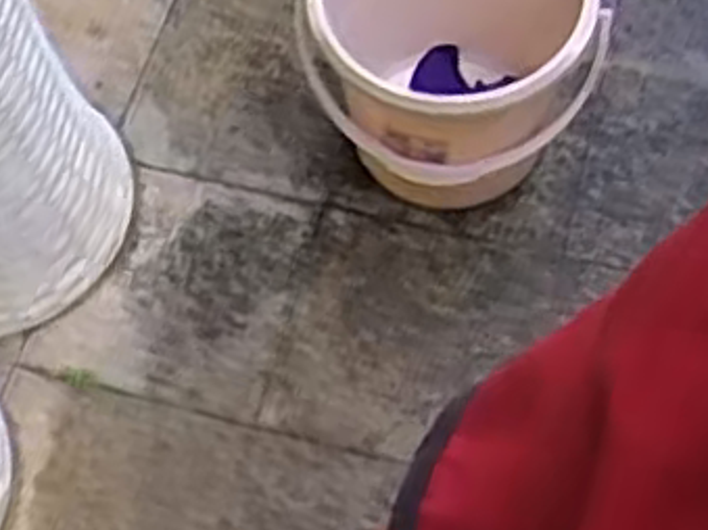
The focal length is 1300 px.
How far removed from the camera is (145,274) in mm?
1655

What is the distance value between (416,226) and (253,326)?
253 mm

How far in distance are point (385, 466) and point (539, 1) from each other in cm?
65.9

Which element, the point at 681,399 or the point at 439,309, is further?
the point at 439,309

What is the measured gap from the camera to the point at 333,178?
171.8cm

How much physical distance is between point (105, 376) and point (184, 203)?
25.7 centimetres

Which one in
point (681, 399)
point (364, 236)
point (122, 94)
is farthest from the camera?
point (122, 94)

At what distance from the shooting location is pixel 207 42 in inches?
72.21

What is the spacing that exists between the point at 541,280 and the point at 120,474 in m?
0.569

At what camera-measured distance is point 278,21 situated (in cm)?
184.5

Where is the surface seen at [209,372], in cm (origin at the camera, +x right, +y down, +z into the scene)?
(-17.5, 13.0, 159.4)

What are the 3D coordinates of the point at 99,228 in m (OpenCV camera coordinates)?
(-0.318, -0.046, 1.623)

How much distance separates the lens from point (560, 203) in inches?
66.99

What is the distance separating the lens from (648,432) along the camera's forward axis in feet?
0.831

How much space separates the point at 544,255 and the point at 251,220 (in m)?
0.379

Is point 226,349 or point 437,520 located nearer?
point 437,520

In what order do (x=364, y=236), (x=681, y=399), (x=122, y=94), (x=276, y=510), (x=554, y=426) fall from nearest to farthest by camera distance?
(x=681, y=399), (x=554, y=426), (x=276, y=510), (x=364, y=236), (x=122, y=94)

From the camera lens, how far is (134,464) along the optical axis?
5.053 feet

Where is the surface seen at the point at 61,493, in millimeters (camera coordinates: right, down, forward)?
(-339, 264, 1529)

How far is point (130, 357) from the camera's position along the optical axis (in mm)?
1605

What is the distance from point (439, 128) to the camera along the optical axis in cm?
148.6

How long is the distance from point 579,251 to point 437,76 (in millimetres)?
325

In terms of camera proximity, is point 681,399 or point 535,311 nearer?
point 681,399
